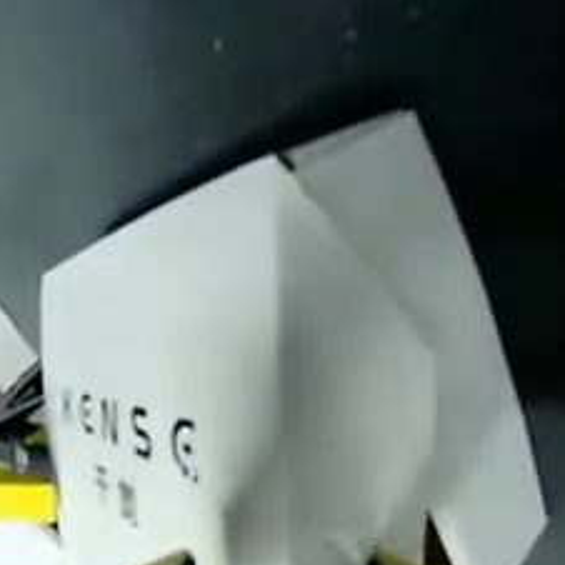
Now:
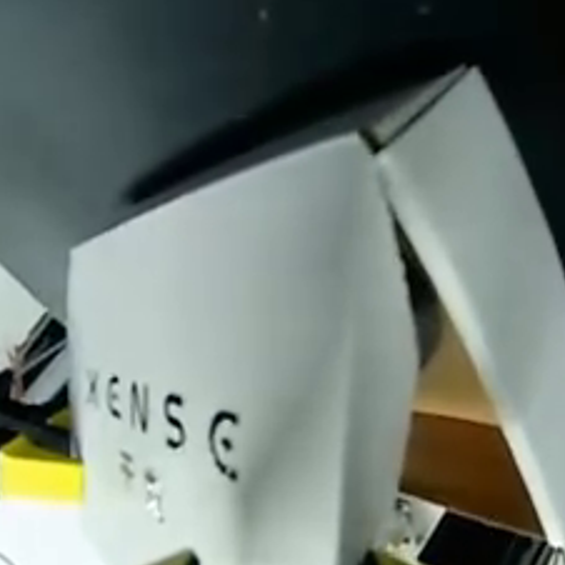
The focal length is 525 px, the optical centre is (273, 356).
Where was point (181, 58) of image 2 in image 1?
[156, 97]
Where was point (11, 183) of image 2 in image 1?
[7, 215]
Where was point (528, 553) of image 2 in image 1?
out of view
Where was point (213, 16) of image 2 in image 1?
[185, 55]
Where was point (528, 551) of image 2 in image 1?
out of view
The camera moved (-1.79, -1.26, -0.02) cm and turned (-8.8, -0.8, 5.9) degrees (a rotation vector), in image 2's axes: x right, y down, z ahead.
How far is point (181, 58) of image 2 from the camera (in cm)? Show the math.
Same point in image 1: (156, 97)
Lens distortion: too large to triangulate
Depth by eye ≈ 14.4 cm
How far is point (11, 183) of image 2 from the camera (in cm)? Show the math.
Same point in image 1: (7, 215)
Lens distortion: too large to triangulate
Depth by eye ≈ 35.5 cm
